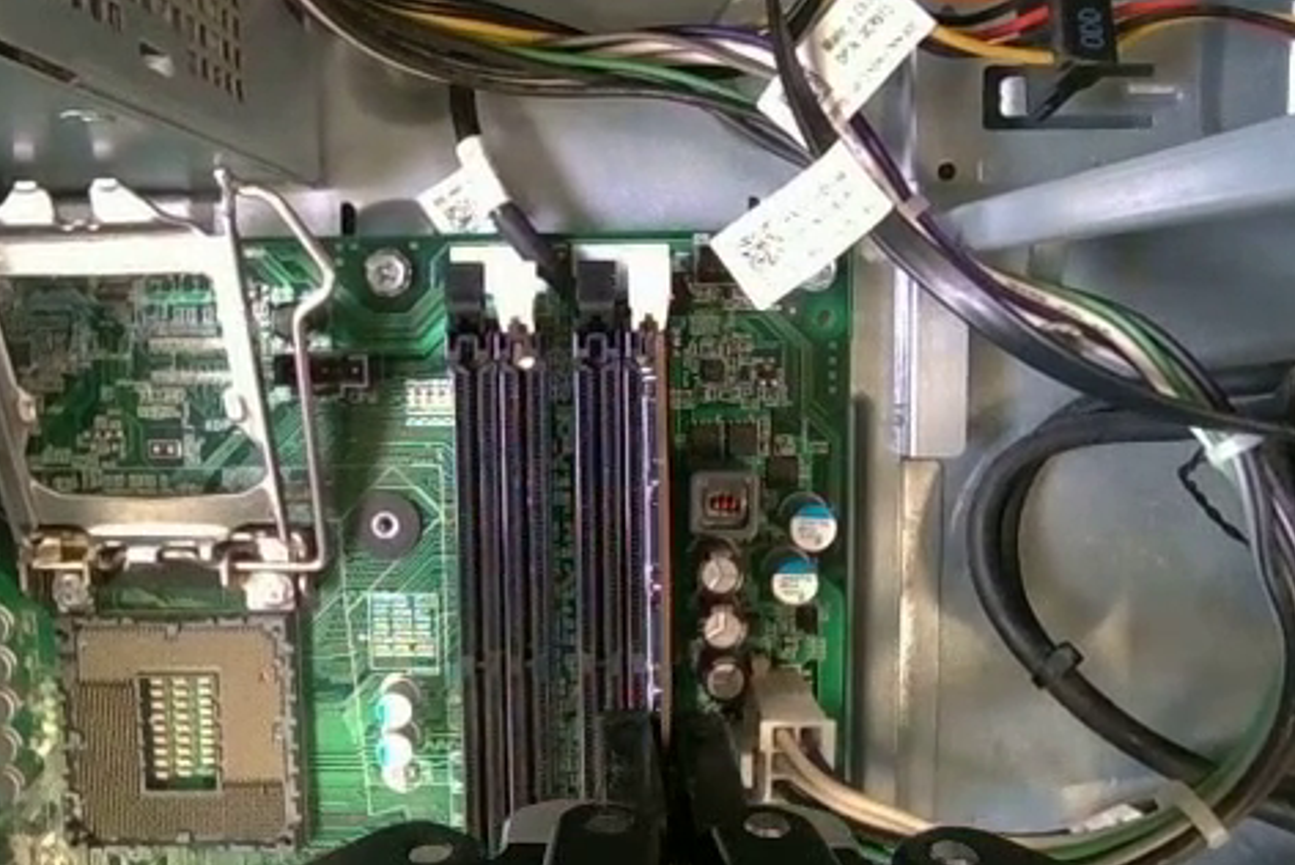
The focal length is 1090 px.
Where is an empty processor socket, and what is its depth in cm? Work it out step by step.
Pixel: (179, 731)
Opposite edges: (181, 623), (184, 840)
Size in pixels = sqrt((184 - 181)^2 + (840 - 623)^2) = 217 px
Real size: about 4.0 cm
Distance = focal length * real size / size in pixels = 1090 * 4.0 / 217 = 20.1 cm
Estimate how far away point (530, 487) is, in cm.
18.3
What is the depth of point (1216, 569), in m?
0.20
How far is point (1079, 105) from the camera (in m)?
0.18
